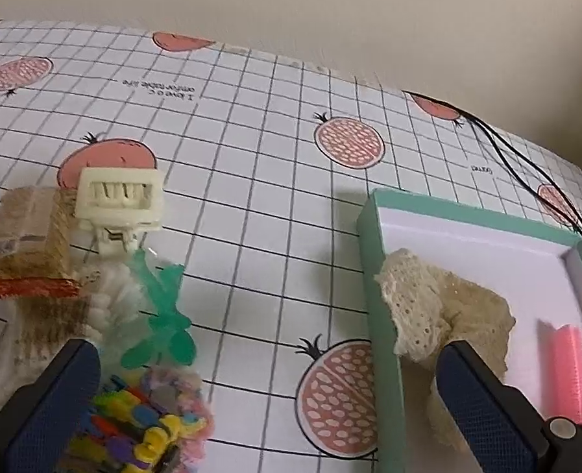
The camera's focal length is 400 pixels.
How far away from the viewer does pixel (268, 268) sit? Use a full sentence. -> The depth of pixel (268, 268) is 23.7 cm.
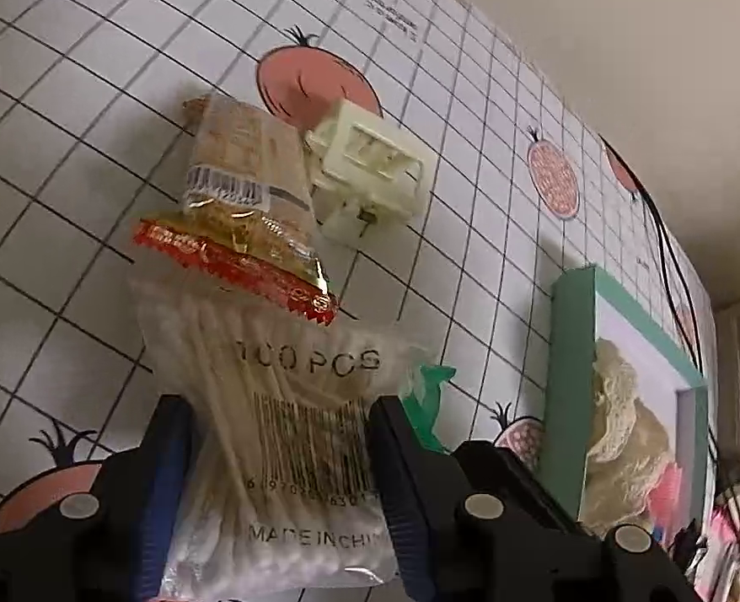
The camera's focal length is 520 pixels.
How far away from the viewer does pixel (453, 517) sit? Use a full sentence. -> The depth of pixel (453, 517) is 8.2 cm.
